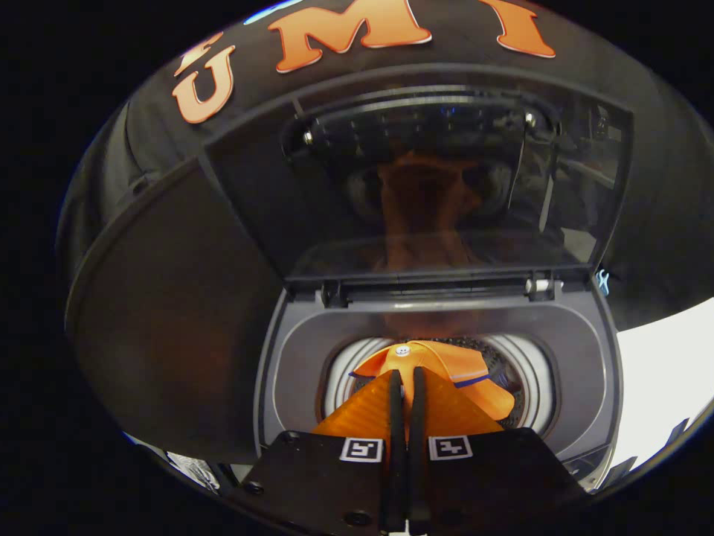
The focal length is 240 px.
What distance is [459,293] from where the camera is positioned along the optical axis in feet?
0.742

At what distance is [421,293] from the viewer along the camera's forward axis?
0.791 ft

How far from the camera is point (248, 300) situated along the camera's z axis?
29.8cm

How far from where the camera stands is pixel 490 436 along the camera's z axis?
0.054m

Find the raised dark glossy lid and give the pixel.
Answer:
(431, 185)

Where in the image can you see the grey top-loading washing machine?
[586,386]

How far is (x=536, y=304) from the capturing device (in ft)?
0.602

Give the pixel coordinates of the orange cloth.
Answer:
(445,365)

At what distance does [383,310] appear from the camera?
24.2cm

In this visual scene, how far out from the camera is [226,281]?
271mm
